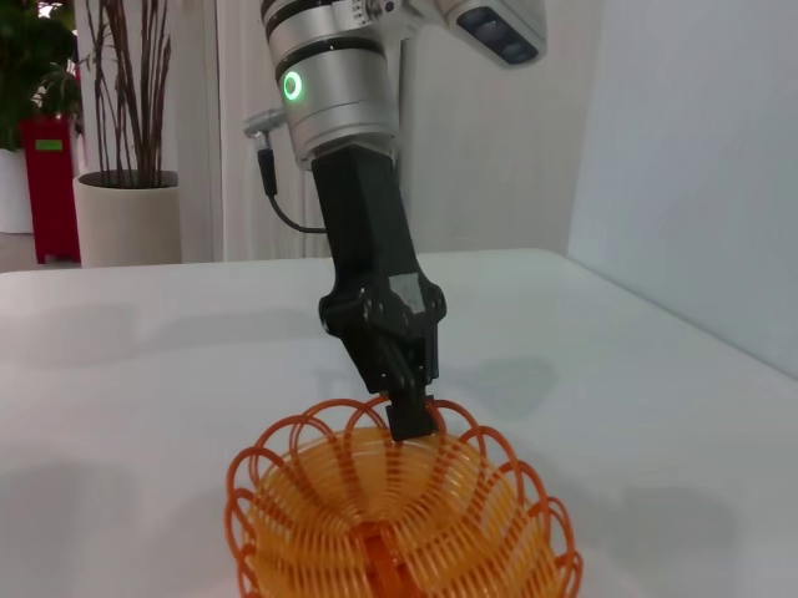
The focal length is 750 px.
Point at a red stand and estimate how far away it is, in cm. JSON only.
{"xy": [45, 136], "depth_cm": 316.7}
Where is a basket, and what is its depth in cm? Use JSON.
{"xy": [358, 513], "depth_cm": 36.0}
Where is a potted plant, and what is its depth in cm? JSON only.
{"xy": [126, 202], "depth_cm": 234.3}
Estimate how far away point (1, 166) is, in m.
3.398
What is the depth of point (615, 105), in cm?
80.0
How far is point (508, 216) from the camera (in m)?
1.366
